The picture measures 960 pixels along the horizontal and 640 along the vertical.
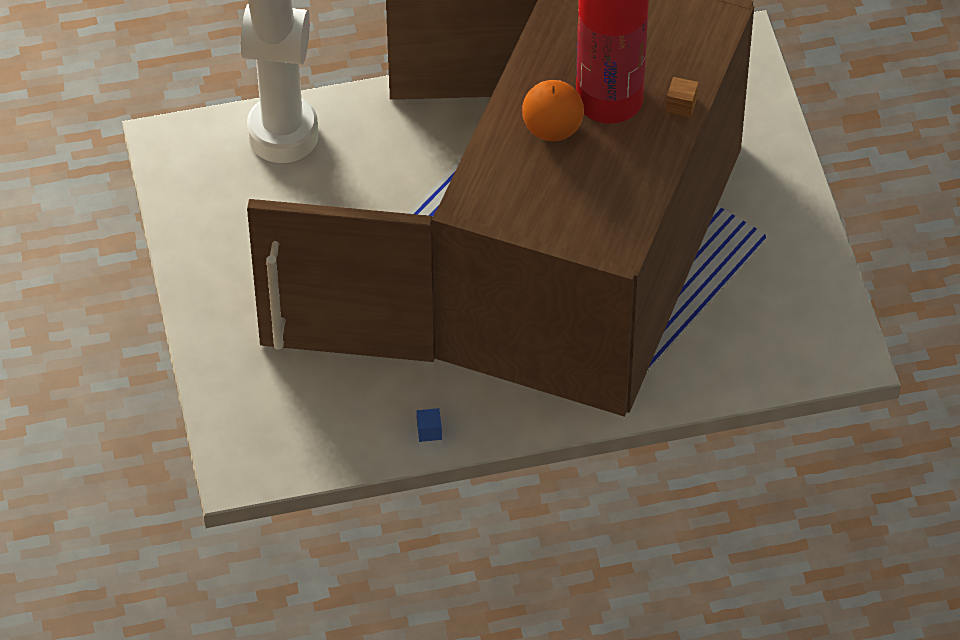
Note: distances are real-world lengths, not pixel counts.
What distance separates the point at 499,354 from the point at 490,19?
427 mm

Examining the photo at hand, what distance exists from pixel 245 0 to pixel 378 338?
155.4 centimetres

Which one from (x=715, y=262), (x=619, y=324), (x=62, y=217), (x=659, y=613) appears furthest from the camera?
(x=62, y=217)

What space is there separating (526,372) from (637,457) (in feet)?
3.219

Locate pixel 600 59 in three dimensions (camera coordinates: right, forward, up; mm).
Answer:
(131, 3770, 284)

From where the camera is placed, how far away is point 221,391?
3966 mm

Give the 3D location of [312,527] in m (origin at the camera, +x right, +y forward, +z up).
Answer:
(-0.234, 4.835, -0.290)

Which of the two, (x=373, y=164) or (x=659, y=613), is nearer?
(x=373, y=164)

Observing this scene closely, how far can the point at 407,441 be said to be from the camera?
3925 mm

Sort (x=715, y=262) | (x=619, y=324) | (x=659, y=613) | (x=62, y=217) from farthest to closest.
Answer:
(x=62, y=217), (x=659, y=613), (x=715, y=262), (x=619, y=324)

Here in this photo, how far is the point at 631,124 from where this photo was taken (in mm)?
3855

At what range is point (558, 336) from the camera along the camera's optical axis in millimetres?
3865

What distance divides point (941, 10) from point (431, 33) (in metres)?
1.496

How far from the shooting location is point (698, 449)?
491.0 cm

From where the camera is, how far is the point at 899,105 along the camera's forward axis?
17.307 ft

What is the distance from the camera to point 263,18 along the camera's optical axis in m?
3.942

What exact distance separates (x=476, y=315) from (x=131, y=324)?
1254 millimetres

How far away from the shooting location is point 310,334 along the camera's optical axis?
156.27 inches

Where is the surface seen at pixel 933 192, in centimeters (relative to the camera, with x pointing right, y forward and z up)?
(67.9, 517.7, 19.1)

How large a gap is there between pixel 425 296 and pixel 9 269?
4.501 ft

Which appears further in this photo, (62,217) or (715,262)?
(62,217)

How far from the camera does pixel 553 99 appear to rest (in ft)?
12.455

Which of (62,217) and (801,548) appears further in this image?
(62,217)
